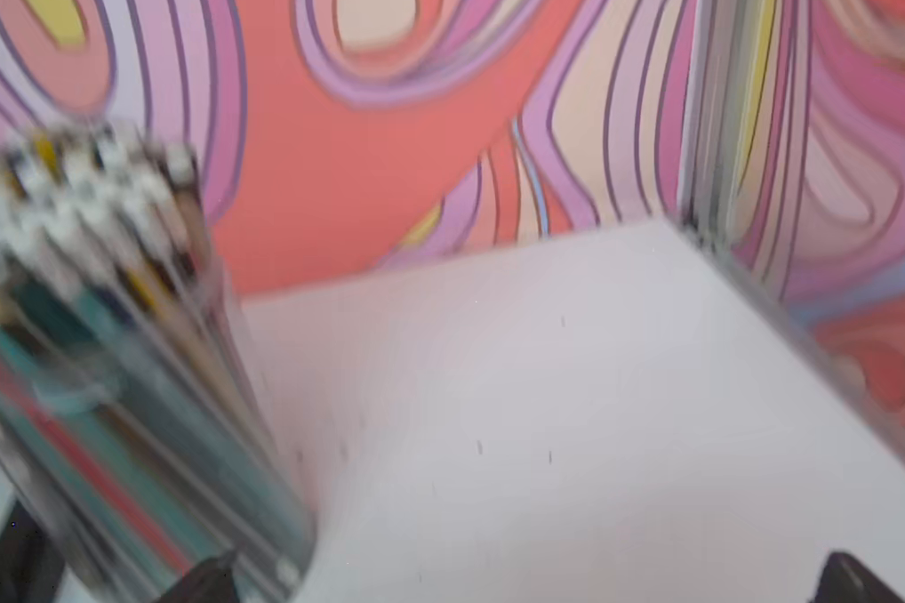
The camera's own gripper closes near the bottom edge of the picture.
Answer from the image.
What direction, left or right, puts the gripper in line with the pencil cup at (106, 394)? left
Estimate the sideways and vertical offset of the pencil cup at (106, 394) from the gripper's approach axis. left 13.0 centimetres, then down 3.0 centimetres
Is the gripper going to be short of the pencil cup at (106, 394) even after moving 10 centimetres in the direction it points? no
